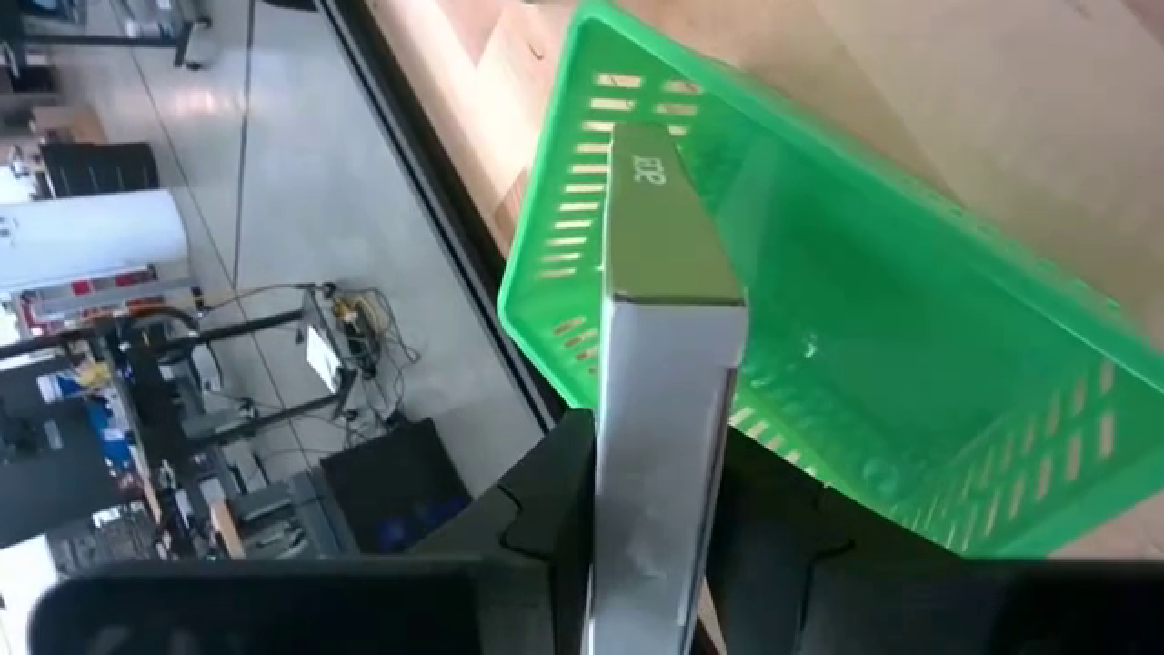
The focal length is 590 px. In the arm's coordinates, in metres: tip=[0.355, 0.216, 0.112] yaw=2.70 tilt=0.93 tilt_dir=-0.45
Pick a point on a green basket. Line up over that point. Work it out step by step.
Green basket: at (873, 366)
Spot straight below the gripper: (908, 328)
Gap right in the picture ≈ -0.008 m
Gap up in the picture ≈ -0.015 m
Picture right, in the arm's axes = (cos(yaw), sin(yaw)) = (cos(2.70), sin(2.70)) = (-0.904, 0.427)
Picture up, in the arm's axes = (-sin(yaw), cos(yaw)) = (-0.427, -0.904)
Move = gap right · picture right + gap up · picture up = -0.008 · (-0.904, 0.427) + (-0.015) · (-0.427, -0.904) = (0.014, 0.010) m
Goal = tip + move = (0.355, 0.216) + (0.014, 0.010) = (0.369, 0.226) m
Length of the move = √(0.014² + 0.010²) = 0.017 m
Already lined up (within 0.02 m)? 0.017 < 0.02, so yes
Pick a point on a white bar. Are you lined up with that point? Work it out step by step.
White bar: at (664, 310)
Spot straight below the gripper: (908, 328)
Gap right in the picture ≈ 0.031 m, ignoring height (the point only appears left of the landing spot because of the viewpoint)
Gap up in the picture ≈ 0.037 m
Picture right, in the arm's axes = (cos(yaw), sin(yaw)) = (cos(2.70), sin(2.70)) = (-0.904, 0.427)
Picture up, in the arm's axes = (-sin(yaw), cos(yaw)) = (-0.427, -0.904)
Move = gap right · picture right + gap up · picture up = 0.031 · (-0.904, 0.427) + 0.037 · (-0.427, -0.904) = (-0.044, -0.020) m
Goal = tip + move = (0.355, 0.216) + (-0.044, -0.020) = (0.311, 0.196) m
Length of the move = √((-0.044)² + (-0.020)²) = 0.048 m
Lined up (within 0.02 m)? 0.048 ≥ 0.02, so no
